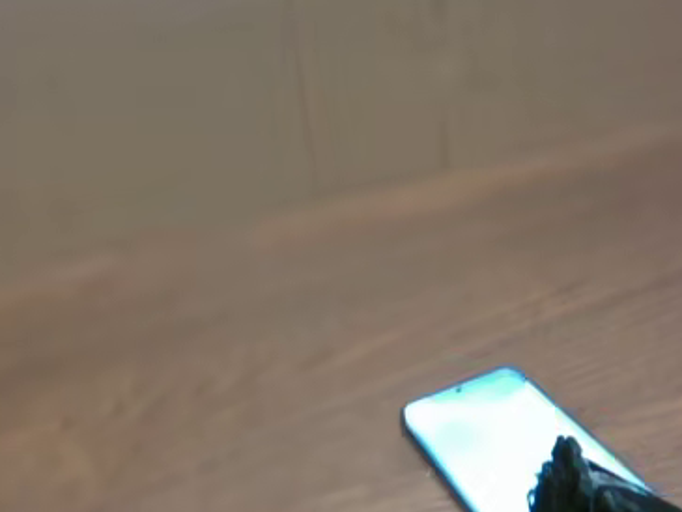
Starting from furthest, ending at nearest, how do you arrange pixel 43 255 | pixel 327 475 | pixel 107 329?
pixel 43 255
pixel 107 329
pixel 327 475

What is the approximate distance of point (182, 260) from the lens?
567 mm

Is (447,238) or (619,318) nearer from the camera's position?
(619,318)

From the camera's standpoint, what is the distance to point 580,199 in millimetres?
578

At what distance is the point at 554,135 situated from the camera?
710 millimetres

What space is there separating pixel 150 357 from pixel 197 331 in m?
0.042

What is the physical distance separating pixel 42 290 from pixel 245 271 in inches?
7.94

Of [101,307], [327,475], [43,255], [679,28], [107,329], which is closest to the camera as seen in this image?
[327,475]

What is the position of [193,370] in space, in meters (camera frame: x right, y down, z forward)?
(-0.104, 0.080, 0.414)

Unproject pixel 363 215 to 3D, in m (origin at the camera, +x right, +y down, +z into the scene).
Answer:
(0.020, -0.039, 0.605)

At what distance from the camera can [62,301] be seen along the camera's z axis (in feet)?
1.717

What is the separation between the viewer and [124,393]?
400 mm

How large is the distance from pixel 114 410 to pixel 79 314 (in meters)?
0.147

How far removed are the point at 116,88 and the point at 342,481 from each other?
16.22 inches

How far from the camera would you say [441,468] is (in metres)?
0.314

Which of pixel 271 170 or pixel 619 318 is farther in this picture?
pixel 271 170

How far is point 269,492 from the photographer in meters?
0.316

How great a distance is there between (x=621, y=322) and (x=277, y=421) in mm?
228

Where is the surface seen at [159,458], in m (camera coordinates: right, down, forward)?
(-0.107, 0.120, 0.344)

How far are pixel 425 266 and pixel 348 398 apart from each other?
16.6 centimetres

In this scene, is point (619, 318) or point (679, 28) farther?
point (679, 28)

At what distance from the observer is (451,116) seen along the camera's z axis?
662mm

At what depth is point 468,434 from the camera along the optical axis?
0.330m
